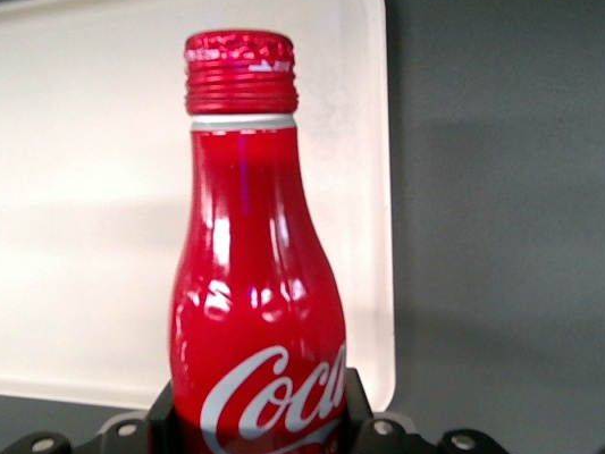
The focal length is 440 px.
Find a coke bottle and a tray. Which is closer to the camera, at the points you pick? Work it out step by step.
Coke bottle: pixel (257, 307), depth ≈ 9.8 cm
Tray: pixel (57, 193), depth ≈ 29.0 cm
Compare the depths: 9.8 < 29.0
Answer: coke bottle
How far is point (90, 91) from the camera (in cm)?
26.9
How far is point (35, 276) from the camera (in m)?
0.310
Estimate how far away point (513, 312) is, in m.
0.240
